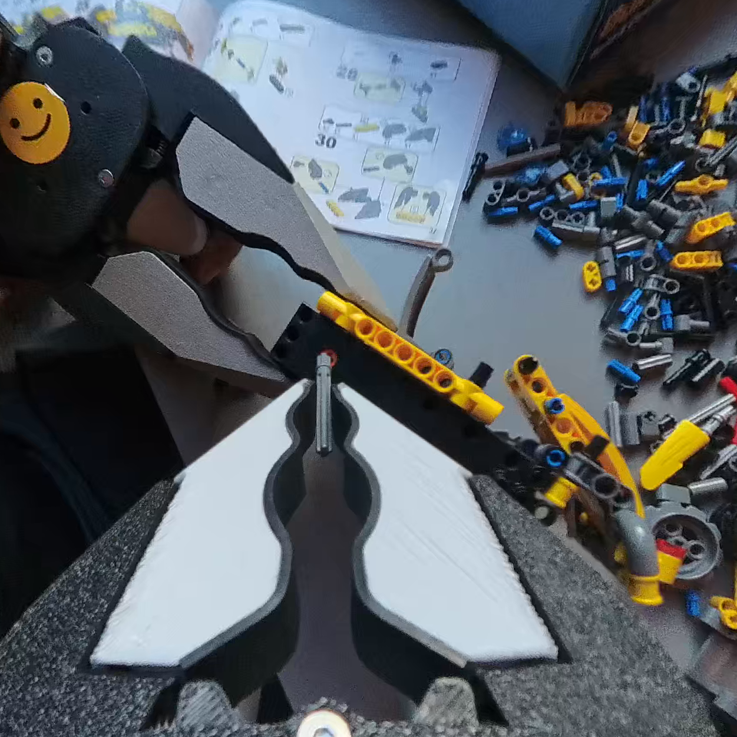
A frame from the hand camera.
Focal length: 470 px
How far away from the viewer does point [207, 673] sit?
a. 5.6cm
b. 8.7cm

a

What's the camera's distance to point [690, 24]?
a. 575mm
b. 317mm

b

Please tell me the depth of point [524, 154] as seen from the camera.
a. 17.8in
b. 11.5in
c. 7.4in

b

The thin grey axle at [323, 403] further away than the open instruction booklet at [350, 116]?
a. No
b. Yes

a

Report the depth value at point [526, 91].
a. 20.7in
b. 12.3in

b

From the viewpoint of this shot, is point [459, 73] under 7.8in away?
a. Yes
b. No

b

